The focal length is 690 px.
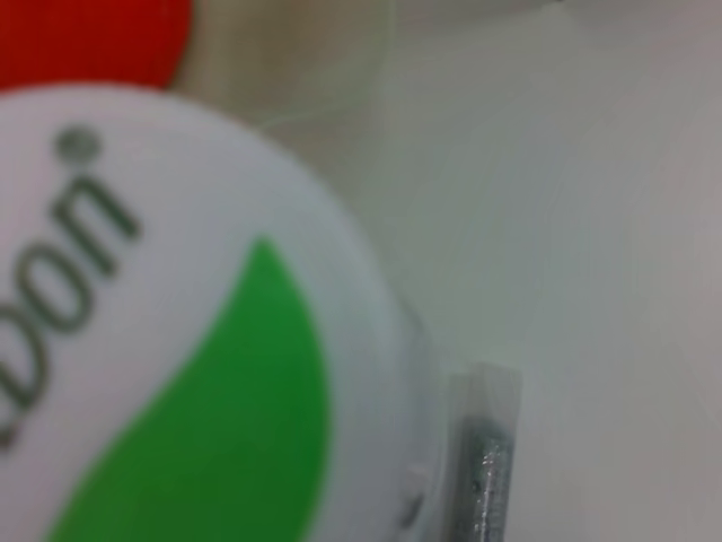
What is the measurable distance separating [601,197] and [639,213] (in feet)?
0.042

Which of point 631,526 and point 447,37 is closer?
point 631,526

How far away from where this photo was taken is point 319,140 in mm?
222

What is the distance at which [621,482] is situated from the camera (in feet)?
0.664

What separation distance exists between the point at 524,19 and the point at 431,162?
6.1 centimetres

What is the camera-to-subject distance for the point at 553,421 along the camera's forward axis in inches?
8.08

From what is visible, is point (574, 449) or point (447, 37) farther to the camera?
point (447, 37)

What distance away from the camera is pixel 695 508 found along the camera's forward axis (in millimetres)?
202

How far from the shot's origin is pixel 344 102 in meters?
0.225

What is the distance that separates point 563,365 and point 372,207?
7.6cm

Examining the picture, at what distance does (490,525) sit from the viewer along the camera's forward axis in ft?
0.648

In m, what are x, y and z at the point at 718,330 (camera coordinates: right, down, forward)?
(0.112, 0.017, 0.213)

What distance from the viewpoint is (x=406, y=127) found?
224 mm

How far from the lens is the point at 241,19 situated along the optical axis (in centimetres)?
22.9

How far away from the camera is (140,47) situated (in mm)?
204

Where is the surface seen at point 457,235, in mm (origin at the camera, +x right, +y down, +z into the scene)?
(33, -12, 217)

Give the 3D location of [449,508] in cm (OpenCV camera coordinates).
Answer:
(2.8, 6.8, 19.9)

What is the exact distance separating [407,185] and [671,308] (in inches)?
3.55

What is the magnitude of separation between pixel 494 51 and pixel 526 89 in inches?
0.67

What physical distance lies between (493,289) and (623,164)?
61 millimetres
